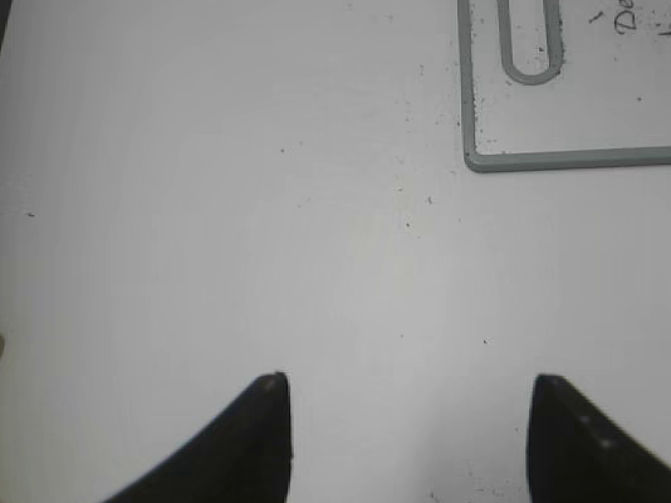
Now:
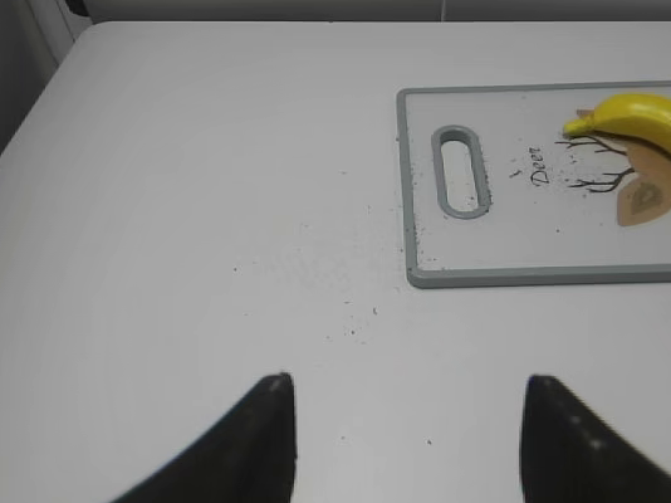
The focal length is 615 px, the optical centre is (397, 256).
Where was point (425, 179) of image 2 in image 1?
[487, 26]
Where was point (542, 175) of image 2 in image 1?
[628, 18]
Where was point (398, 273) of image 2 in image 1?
[455, 153]
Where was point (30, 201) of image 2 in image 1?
[59, 65]
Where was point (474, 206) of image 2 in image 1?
[543, 65]
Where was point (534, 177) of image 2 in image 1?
[619, 22]
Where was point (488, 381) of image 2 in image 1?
[544, 282]
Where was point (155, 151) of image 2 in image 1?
out of view
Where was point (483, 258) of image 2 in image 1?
[549, 136]
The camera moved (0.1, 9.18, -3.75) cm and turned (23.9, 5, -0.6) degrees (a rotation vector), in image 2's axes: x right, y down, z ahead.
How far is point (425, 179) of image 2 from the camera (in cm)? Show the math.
Same point in image 1: (487, 26)
Lens distortion: small
Corrected for the turn = (487, 26) rotated by (-23.9, -5, 0.6) degrees = (429, 294)
Parallax in y = 294 - 179 = 115 px
Pixels from centre = 294 - 256 = 38 px
Depth = (focal length * move down - pixels from centre * move ahead) / parallax = (615 * 9.18 - 38 * (-3.75)) / 115 = (5645.7 - (-142.5)) / 115 = 5788.2 / 115 = 50.3 cm
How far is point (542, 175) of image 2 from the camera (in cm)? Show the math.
Same point in image 1: (628, 18)
Lens distortion: small
Corrected for the turn = (628, 18) rotated by (-23.9, -5, 0.6) degrees = (556, 290)
Parallax in y = 290 - 175 = 115 px
Pixels from centre = 290 - 256 = 34 px
Depth = (focal length * move down - pixels from centre * move ahead) / parallax = (615 * 9.18 - 34 * (-3.75)) / 115 = (5645.7 - (-127.5)) / 115 = 5773.2 / 115 = 50.2 cm
